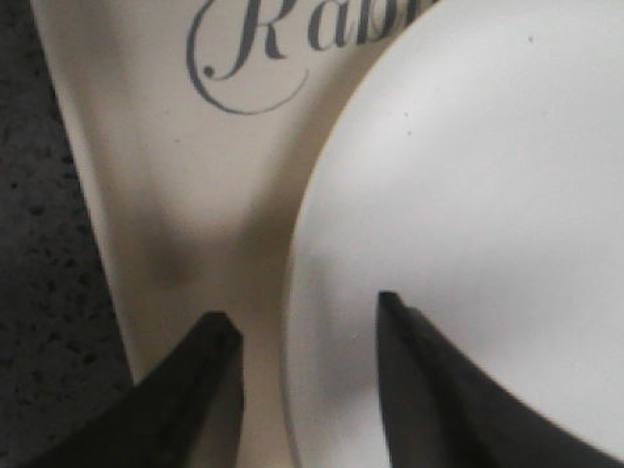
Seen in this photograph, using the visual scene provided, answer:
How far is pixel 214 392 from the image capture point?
0.324 ft

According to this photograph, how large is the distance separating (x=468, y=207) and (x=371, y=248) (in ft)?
0.095

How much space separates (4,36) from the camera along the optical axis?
0.442ft

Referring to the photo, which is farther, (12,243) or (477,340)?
(477,340)

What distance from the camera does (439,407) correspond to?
0.090m

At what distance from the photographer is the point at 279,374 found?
0.454 ft

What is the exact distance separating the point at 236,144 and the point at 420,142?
4.5 cm

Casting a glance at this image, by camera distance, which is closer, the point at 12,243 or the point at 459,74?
the point at 12,243

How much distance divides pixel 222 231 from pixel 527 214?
0.264 ft

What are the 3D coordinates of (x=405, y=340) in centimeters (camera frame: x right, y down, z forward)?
(1.6, 1.8, 11.1)

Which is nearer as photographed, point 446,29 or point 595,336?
point 446,29

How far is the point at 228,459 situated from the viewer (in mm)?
116

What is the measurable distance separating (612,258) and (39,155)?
0.484 feet

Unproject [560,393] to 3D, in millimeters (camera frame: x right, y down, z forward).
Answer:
(65, 42, 172)

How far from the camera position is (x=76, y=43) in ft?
0.438

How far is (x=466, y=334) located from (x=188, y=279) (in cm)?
7.1

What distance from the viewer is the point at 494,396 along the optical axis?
87 millimetres

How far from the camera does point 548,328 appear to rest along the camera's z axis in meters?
0.171

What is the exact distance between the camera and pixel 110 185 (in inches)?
5.31

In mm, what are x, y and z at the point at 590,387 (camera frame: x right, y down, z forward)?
(74, 41, 175)

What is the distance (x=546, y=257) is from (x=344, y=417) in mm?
68
